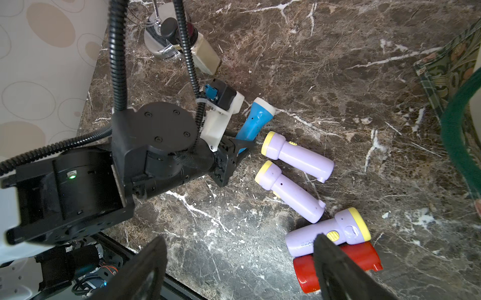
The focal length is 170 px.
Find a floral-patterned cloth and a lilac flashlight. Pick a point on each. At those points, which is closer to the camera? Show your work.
Floral-patterned cloth: at (438, 77), depth ~ 26.2 cm
Lilac flashlight: at (271, 179), depth ~ 29.1 cm
Comparison: 26.2 < 29.1
Answer: floral-patterned cloth
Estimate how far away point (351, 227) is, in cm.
24.4
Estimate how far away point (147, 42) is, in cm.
47.4
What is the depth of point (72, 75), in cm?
56.6
